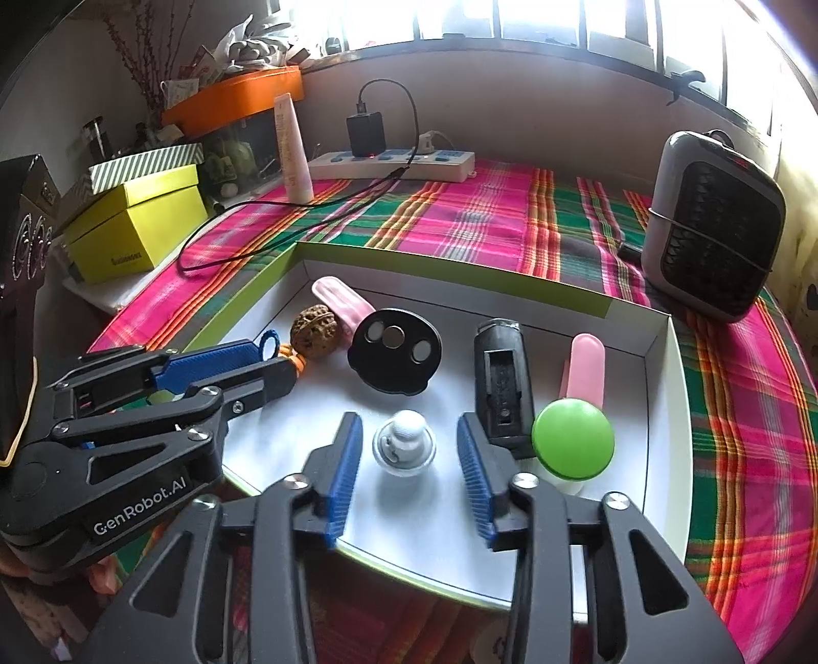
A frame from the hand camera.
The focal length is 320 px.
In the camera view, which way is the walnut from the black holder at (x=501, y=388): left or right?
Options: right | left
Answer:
left
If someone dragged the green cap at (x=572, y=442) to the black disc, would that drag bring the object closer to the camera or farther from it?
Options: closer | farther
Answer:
farther
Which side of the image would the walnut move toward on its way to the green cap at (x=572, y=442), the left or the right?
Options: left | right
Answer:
right
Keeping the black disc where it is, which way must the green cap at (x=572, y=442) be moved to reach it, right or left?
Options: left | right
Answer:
left
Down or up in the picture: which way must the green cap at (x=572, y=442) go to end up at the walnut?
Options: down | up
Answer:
up
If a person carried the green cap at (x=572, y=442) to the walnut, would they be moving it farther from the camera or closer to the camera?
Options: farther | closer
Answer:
farther
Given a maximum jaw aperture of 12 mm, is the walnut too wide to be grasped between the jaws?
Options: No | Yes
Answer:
Yes
